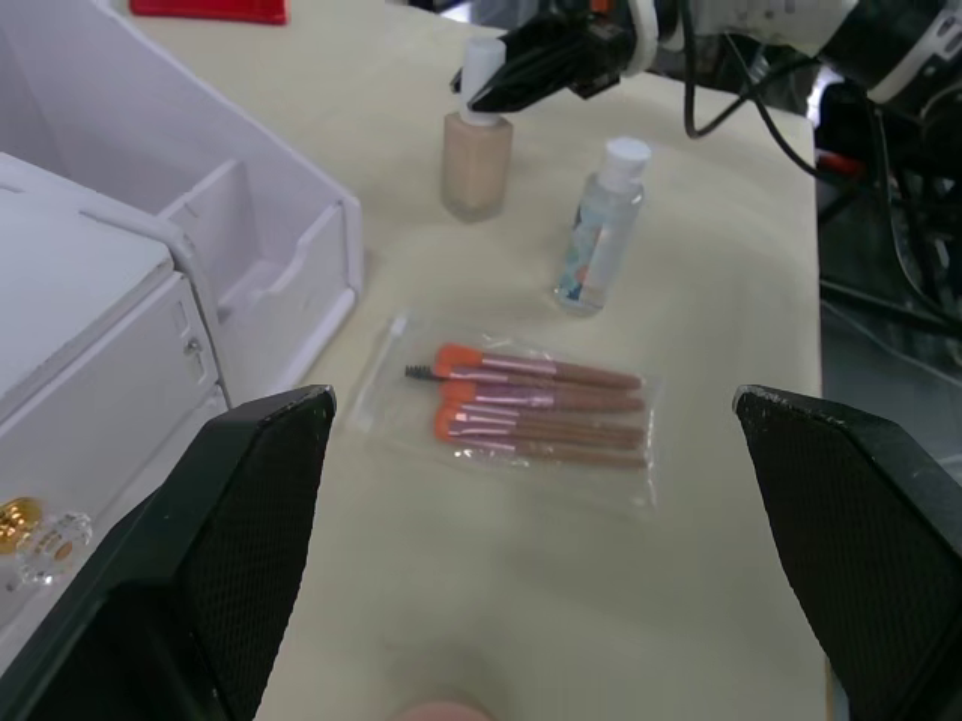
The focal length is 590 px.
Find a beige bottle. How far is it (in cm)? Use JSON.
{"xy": [475, 135], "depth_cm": 35.7}
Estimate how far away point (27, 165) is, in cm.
19.0
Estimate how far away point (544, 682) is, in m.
0.218
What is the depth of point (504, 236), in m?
0.409
